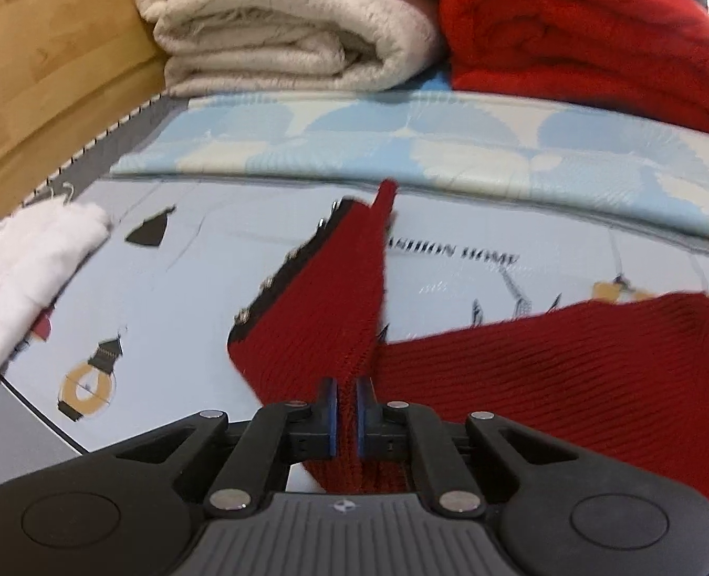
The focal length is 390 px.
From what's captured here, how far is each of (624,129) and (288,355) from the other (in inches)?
20.19

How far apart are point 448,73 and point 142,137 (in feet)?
1.743

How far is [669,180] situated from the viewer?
0.323 metres

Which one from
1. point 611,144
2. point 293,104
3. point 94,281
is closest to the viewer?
point 94,281

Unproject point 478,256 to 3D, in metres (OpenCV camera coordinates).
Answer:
(0.092, -0.024, 0.280)

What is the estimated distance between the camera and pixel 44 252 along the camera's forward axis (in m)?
0.315

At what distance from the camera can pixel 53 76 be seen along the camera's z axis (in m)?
0.475

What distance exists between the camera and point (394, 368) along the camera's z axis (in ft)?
0.695

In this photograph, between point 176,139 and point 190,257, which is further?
point 176,139

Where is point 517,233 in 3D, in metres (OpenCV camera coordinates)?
(0.131, -0.044, 0.294)

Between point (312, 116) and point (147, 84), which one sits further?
point (147, 84)

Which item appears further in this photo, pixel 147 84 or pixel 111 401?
pixel 147 84

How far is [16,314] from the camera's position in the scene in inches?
10.51

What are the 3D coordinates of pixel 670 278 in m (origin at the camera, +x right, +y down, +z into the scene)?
(0.258, -0.009, 0.242)

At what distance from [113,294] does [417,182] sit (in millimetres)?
298

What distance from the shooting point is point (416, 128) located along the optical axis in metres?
0.446

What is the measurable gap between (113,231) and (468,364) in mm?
385

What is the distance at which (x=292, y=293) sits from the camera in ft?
0.852

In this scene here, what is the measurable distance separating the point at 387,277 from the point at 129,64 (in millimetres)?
749

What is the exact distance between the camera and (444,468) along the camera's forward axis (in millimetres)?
71

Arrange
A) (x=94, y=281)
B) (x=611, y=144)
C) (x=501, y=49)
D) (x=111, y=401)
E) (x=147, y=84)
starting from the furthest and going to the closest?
(x=147, y=84)
(x=501, y=49)
(x=611, y=144)
(x=94, y=281)
(x=111, y=401)

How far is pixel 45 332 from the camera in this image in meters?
0.279

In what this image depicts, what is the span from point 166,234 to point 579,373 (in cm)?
36.4
